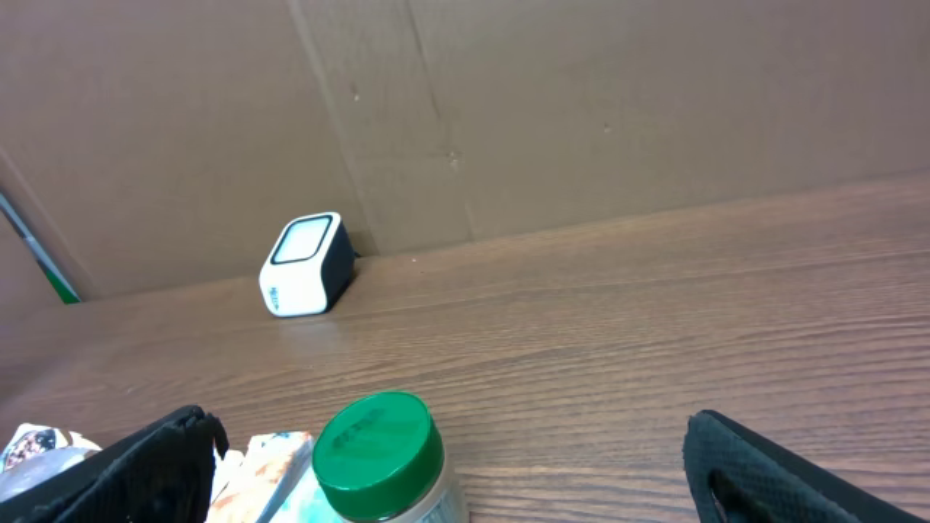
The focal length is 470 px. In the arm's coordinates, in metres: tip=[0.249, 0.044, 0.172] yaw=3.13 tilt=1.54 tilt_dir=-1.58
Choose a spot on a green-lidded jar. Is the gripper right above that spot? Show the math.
Green-lidded jar: pixel (381, 453)
Spot straight below the gripper: below the picture
Error right in the picture ≈ -0.068 m
Error up in the picture ≈ 0.098 m
Picture right, in the arm's axes = (cos(yaw), sin(yaw)) = (cos(3.13), sin(3.13)) = (-1.000, 0.012)
Picture up, in the arm's axes = (-sin(yaw), cos(yaw)) = (-0.012, -1.000)
Move = error right * picture right + error up * picture up = -0.068 * (-1.000, 0.012) + 0.098 * (-0.012, -1.000) = (0.067, -0.099) m
Goal = tip + move = (0.249, 0.044) + (0.067, -0.099) = (0.316, -0.055) m
Length of the move = sqrt(0.067^2 + (-0.099)^2) = 0.120 m
Lined up (within 0.02 m)? 0.120 >= 0.02, so no
